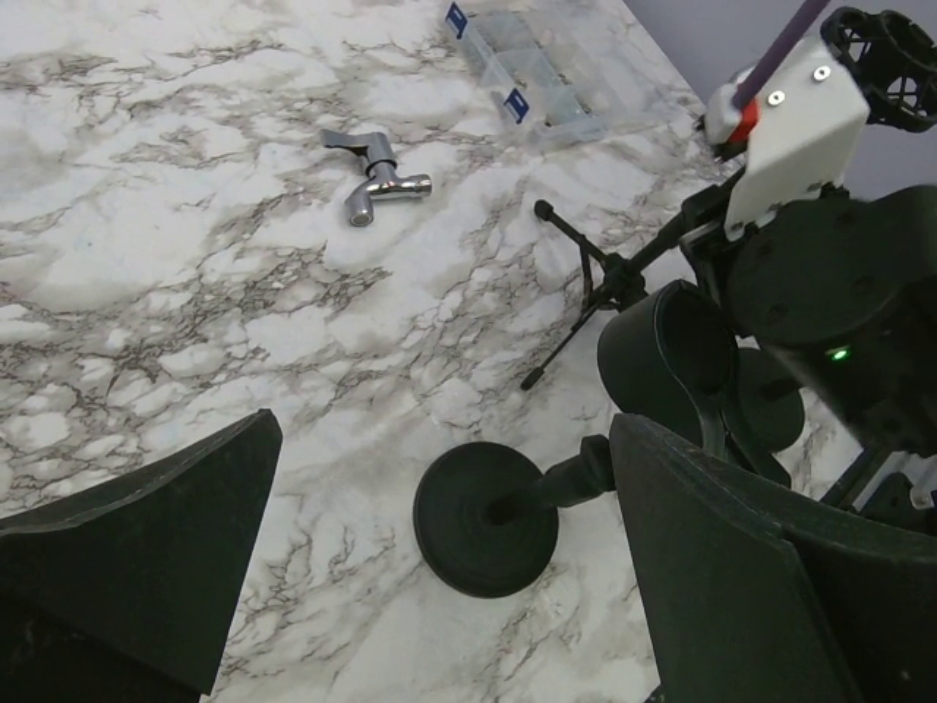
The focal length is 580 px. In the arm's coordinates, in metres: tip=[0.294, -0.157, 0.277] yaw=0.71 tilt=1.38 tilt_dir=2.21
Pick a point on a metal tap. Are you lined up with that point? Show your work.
Metal tap: pixel (374, 172)
Where the gripper would land if lowered straight down: (315, 568)
Offset right in the image ~ 0.004 m
Offset up in the image ~ 0.316 m
Image right, in the arm's axes = (cos(yaw), sin(yaw)) = (cos(0.71), sin(0.71)) = (0.758, 0.652)
Image up, in the arm's axes = (-sin(yaw), cos(yaw)) = (-0.652, 0.758)
Move = offset right * image right + offset up * image up = 0.004 * (0.758, 0.652) + 0.316 * (-0.652, 0.758) = (-0.203, 0.242) m
Target = tip + move = (0.294, -0.157) + (-0.203, 0.242) = (0.091, 0.085) m
Distance to move = sqrt((-0.203)**2 + 0.242**2) = 0.316 m
Lined up (within 0.02 m)? 0.316 >= 0.02, so no
